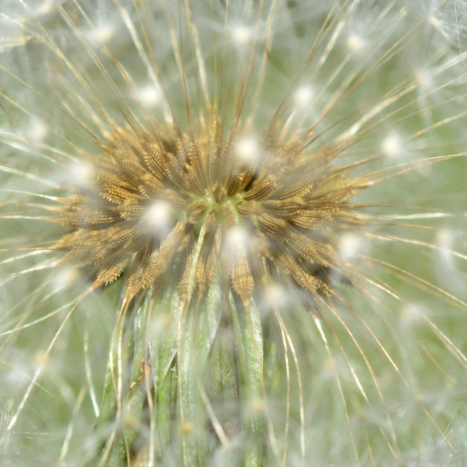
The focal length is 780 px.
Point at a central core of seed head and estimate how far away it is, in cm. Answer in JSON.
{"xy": [210, 213], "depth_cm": 4.0}
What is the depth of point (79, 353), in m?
0.04
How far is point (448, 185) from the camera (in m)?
0.04
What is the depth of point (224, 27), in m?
0.04
